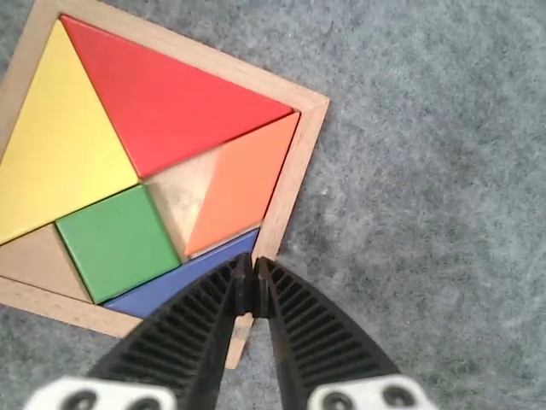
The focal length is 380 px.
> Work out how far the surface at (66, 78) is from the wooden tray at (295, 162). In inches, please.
3.7 in.
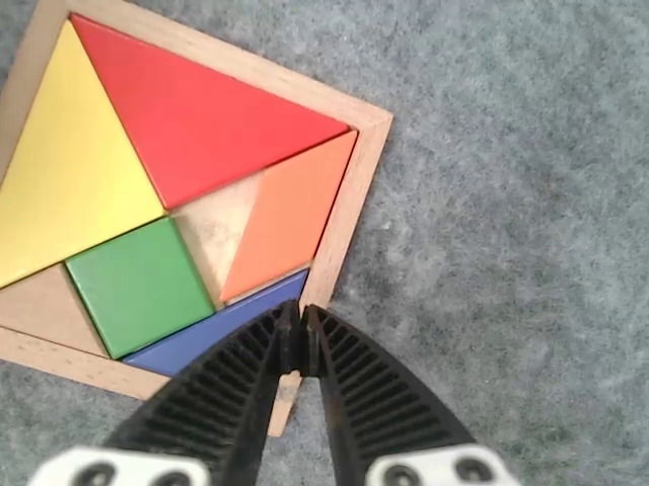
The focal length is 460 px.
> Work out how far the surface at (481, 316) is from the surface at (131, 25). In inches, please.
6.3 in.
